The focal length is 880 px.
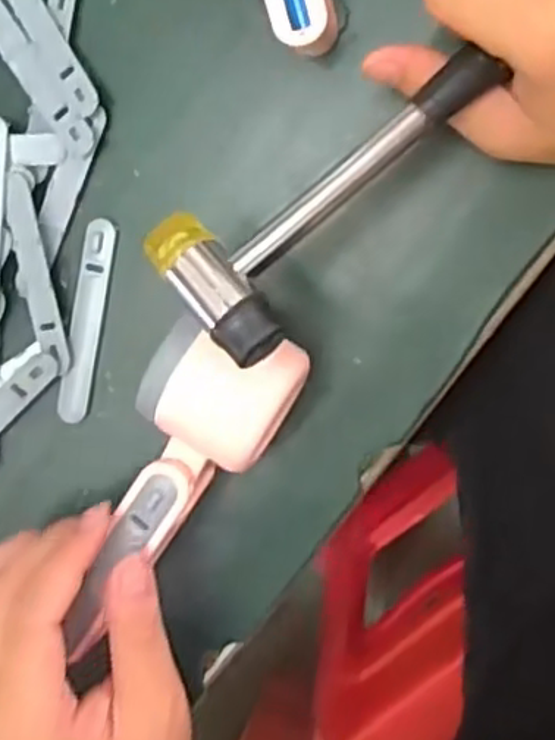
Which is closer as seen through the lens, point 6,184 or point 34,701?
point 34,701

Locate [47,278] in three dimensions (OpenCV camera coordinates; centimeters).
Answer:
(-10.8, -4.4, 41.3)

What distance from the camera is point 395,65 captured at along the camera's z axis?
332 mm

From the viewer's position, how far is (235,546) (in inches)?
16.51

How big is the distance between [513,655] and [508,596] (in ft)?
0.103

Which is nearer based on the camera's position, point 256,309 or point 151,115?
point 256,309

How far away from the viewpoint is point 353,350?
0.397 m

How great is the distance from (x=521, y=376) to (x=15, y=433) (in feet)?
0.870

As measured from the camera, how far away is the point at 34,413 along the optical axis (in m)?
0.430

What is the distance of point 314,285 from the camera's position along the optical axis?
0.399 metres

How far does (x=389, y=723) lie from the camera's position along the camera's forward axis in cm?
68.1

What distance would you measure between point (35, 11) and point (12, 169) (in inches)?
2.98

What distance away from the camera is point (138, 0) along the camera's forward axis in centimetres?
39.1

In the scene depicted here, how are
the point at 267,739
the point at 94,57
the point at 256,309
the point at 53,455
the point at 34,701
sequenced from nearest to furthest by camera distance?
the point at 256,309, the point at 34,701, the point at 94,57, the point at 53,455, the point at 267,739

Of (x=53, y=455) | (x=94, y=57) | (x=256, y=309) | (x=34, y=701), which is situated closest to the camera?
(x=256, y=309)

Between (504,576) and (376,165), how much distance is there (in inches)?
11.08

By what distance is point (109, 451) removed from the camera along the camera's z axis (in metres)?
0.432

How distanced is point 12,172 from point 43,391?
0.341 feet

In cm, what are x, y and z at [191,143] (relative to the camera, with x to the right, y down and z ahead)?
(-3.9, -10.4, 39.4)

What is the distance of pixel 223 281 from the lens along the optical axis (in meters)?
0.318

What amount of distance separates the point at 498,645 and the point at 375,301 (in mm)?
237

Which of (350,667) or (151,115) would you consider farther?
(350,667)

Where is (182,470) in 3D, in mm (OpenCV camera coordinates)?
(-39, 40, 378)
